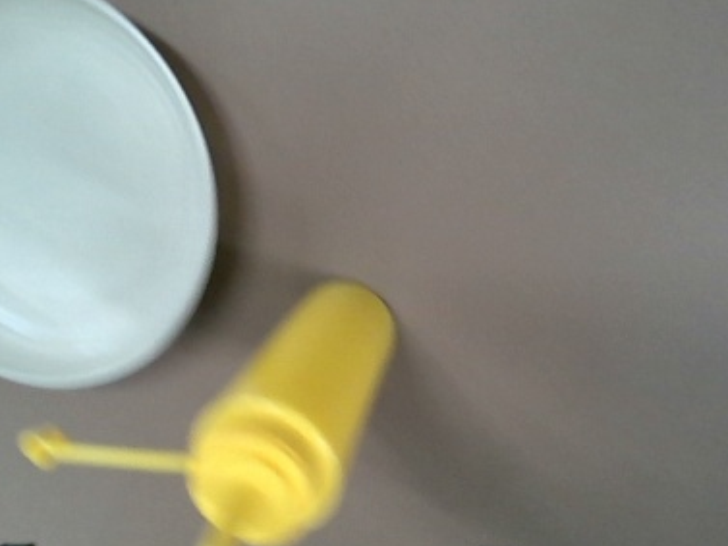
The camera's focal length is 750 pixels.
Find the depth of the spot at pixel (485, 462). Report lengths in millimetres. Answer in JSON.
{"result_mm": 372}

What's the z-distance of the beige plate seen at (29, 172) from the camera (millimetres)? Answer in JSON.
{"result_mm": 367}

How far does the camera sit from the spot at pixel (348, 521) (millimetres)? Answer in JSON.
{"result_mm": 396}

Estimate the real-world distance between the yellow bottle seen at (292, 419) and the beige plate seen at (29, 172). Report lengths in millimetres. Answer in JSON.
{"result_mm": 221}

what is distance of the spot at pixel (147, 184) to the camera
Report lengths in millimetres. Answer in JSON.
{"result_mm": 357}

Let me know the depth of the spot at pixel (80, 41). Report lengths in millimetres. Answer in JSON.
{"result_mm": 339}

how far away is the yellow bottle seen at (292, 419) from the camera in this shot
Report lengths in millimetres. Answer in JSON.
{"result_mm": 232}

how far away is the spot at pixel (248, 174) from the camera in this shot
Report lengths in millimetres. Answer in JSON.
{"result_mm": 354}

